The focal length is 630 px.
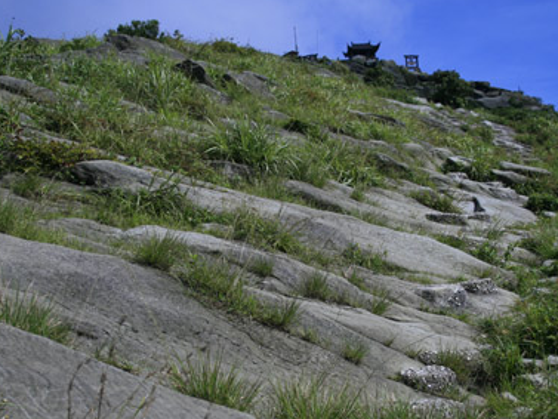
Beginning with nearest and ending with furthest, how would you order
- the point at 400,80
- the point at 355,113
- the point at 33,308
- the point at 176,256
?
the point at 33,308 < the point at 176,256 < the point at 355,113 < the point at 400,80

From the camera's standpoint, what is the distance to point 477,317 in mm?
6969

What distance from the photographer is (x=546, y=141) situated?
22808 mm

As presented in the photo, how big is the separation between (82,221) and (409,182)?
8618mm

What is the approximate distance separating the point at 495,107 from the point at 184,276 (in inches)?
1151

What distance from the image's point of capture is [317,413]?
11.2 feet

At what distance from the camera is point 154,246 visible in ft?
18.0

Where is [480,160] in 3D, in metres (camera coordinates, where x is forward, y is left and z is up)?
(16.96, -5.46, 1.31)

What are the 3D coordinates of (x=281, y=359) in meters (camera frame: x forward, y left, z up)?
(4.67, -0.02, -1.13)

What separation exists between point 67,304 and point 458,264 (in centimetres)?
599

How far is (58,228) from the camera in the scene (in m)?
6.10

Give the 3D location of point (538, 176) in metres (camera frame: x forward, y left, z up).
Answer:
(17.14, -7.12, 0.89)

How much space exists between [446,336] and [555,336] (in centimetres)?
107

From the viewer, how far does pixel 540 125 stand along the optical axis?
24891mm

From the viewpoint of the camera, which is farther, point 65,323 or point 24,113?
point 24,113

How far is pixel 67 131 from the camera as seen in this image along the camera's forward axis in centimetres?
968

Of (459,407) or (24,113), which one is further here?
(24,113)

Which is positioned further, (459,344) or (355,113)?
(355,113)

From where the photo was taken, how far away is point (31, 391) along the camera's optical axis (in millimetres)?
2755

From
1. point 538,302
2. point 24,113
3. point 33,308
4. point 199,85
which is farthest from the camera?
point 199,85

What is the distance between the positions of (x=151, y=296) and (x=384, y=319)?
244cm

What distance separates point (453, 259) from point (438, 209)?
12.5 ft

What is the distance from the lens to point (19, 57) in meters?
12.6
